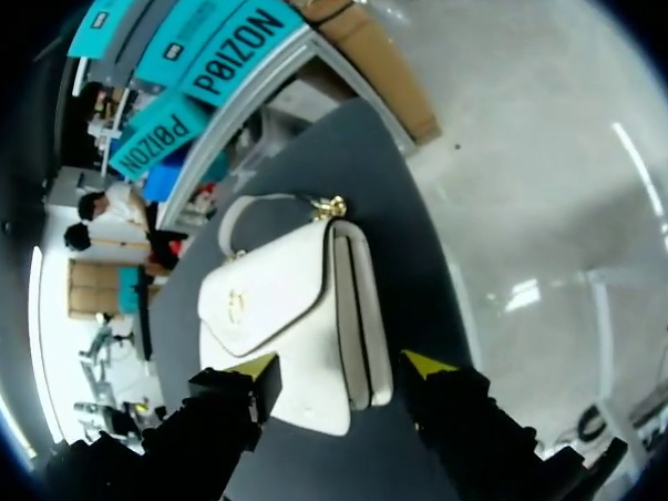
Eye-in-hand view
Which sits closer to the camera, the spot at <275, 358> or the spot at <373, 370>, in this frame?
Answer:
spot at <275, 358>
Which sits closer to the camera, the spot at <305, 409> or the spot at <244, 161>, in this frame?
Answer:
spot at <305, 409>
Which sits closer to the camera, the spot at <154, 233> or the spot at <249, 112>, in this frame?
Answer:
spot at <249, 112>
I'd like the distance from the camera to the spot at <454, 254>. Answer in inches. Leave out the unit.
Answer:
30.8
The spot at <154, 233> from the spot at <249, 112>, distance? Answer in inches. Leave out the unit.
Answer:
68.5
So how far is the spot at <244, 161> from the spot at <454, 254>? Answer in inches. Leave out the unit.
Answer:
40.3
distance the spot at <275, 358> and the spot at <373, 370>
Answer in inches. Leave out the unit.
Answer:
2.5
